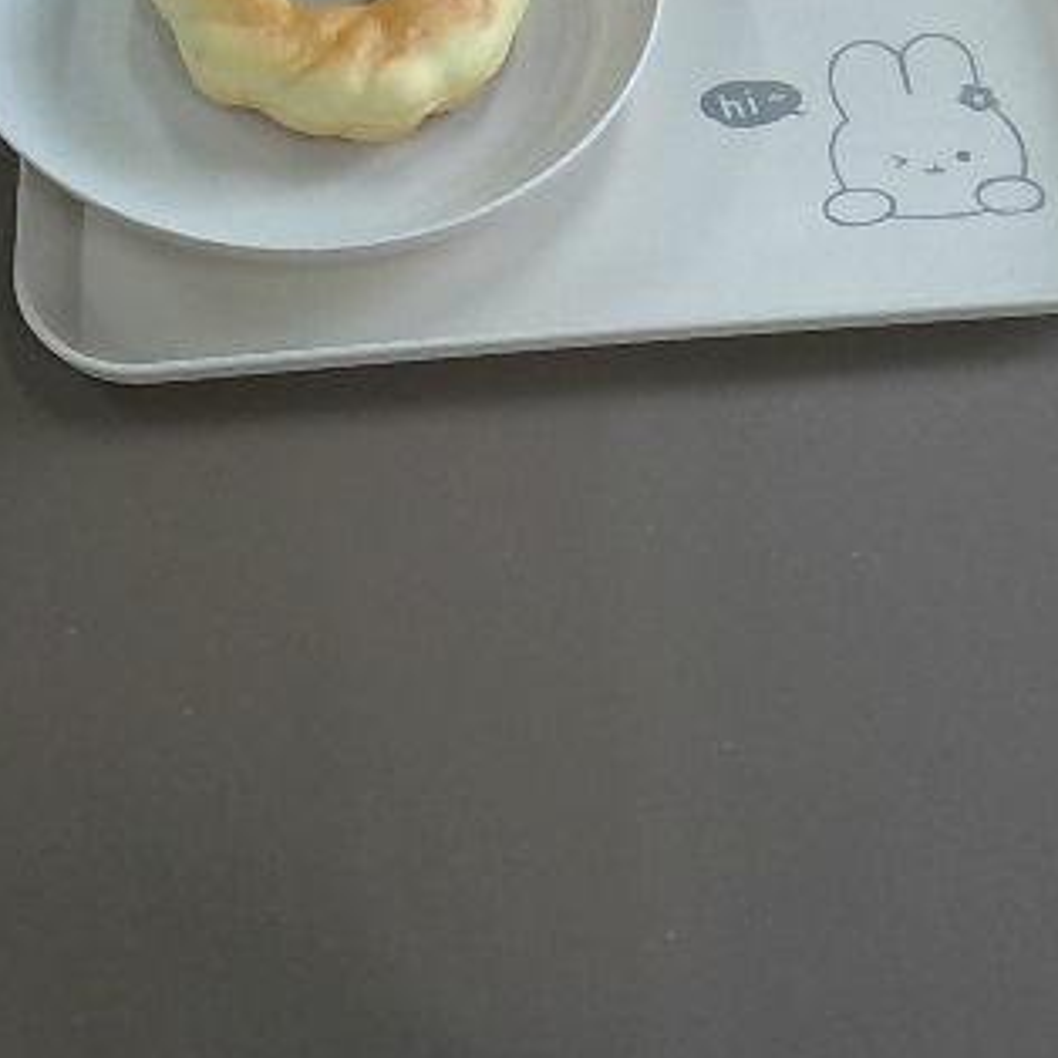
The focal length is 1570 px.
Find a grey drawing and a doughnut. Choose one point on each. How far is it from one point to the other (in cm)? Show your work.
Grey drawing: at (924, 146), depth ≈ 43.3 cm
Doughnut: at (368, 69), depth ≈ 41.0 cm
Offset in the image plane ≈ 15.3 cm
Depth offset = 43.3 - 41.0 = 2.3 cm
Distance = sqrt(offset in the image plane^2 + depth offset^2) = sqrt(15.3^2 + 2.3^2) = 15.5 cm
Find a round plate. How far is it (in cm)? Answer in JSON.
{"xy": [55, 35], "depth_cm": 44.1}
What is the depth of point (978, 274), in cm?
41.5
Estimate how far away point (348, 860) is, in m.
0.36
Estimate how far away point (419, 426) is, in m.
0.40
